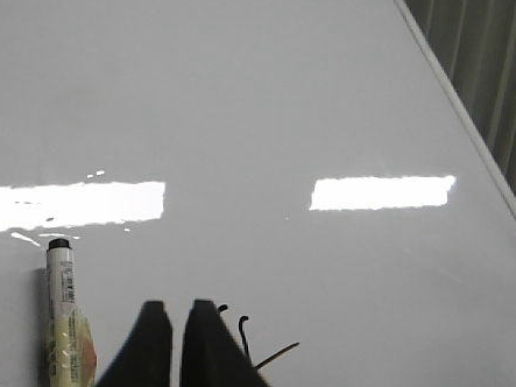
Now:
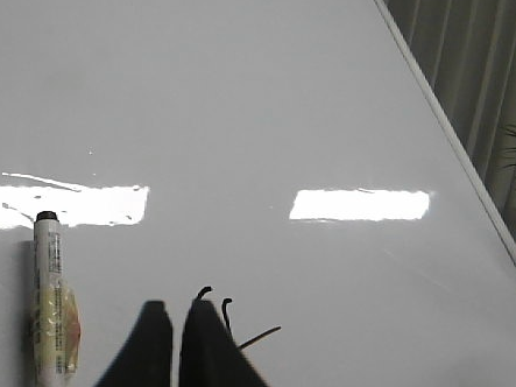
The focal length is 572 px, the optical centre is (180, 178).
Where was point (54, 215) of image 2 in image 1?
[66, 242]
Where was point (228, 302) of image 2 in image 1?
[245, 320]
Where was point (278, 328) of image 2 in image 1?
[297, 344]
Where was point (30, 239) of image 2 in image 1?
[43, 267]
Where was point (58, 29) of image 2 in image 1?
[66, 45]
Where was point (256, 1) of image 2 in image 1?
[267, 2]
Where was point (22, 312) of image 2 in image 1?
[37, 343]
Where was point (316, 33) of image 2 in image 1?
[329, 31]
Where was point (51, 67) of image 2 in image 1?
[60, 85]
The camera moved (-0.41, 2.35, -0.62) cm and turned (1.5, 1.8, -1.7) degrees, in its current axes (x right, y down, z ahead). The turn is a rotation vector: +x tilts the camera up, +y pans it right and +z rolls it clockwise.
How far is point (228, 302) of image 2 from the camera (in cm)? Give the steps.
Match in image 1: (245, 320)
Lens distortion: small
Corrected for the turn = (245, 320) rotated by (-1.5, -1.8, 1.7) degrees = (223, 337)
Shift in y = 337 - 302 = 35 px
Pixels from centre = 337 - 178 = 159 px
Depth = (focal length * move down - pixels from centre * move ahead) / shift = (572 * 2.35 - 159 * (-0.62)) / 35 = (1344.2 - (-98.58)) / 35 = 1442.78 / 35 = 41.2 cm
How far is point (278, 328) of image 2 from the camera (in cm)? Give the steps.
Match in image 1: (297, 344)
Lens distortion: small
Corrected for the turn = (297, 344) rotated by (-1.5, -1.8, 1.7) degrees = (274, 363)
Shift in y = 363 - 328 = 35 px
Pixels from centre = 363 - 178 = 185 px
Depth = (focal length * move down - pixels from centre * move ahead) / shift = (572 * 2.35 - 185 * (-0.62)) / 35 = (1344.2 - (-114.7)) / 35 = 1458.9 / 35 = 41.7 cm
